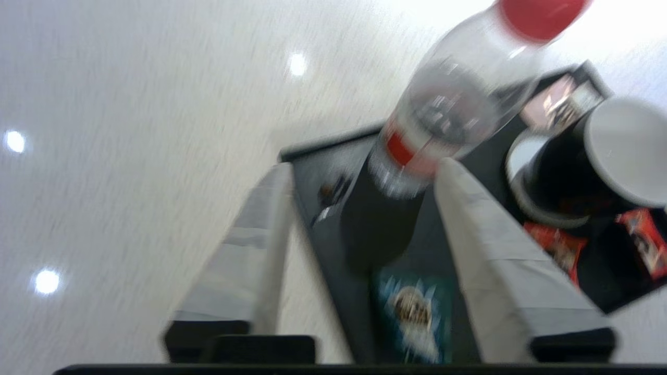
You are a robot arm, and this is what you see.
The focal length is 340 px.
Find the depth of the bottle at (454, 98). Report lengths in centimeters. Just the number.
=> 19.3
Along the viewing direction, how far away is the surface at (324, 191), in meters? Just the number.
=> 0.319
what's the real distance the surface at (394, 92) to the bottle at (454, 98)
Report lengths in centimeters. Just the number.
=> 18.4
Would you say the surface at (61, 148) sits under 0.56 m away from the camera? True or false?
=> true
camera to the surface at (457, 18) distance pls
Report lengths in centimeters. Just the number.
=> 41.3
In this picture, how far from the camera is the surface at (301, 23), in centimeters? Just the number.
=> 38.0
